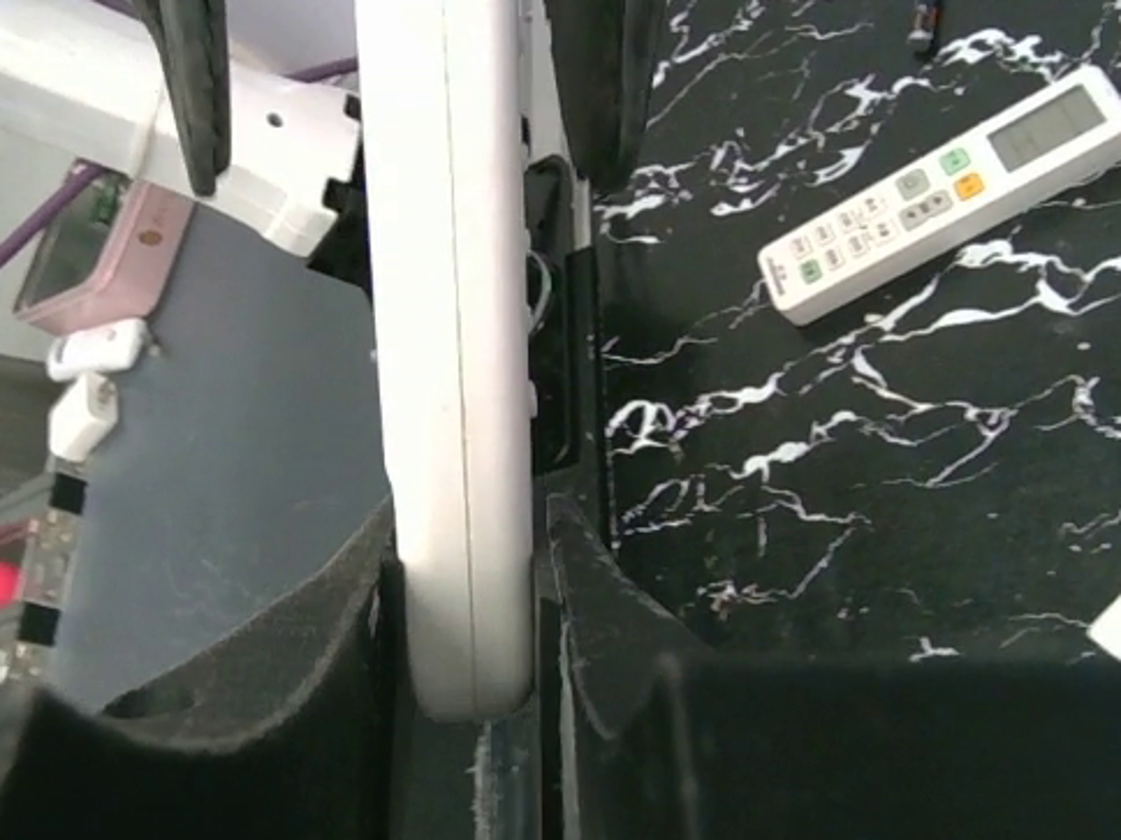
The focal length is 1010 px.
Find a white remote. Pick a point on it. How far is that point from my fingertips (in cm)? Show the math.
Where the fingertips would meet: pixel (476, 515), depth ≈ 14.9 cm
White remote: pixel (1064, 133), depth ≈ 37.9 cm
Forward = object depth − fingertip depth = 37.9 − 14.9 = 23.0 cm
Right of the fingertips ≈ 21.1 cm
Down from the fingertips ≈ -11.8 cm
Distance = √(forward² + right² + down²) = √(23.0² + 21.1² + (-11.8)²) = 33.4 cm
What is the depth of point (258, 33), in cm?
77.3
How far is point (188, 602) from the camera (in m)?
0.661
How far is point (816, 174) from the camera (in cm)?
47.1
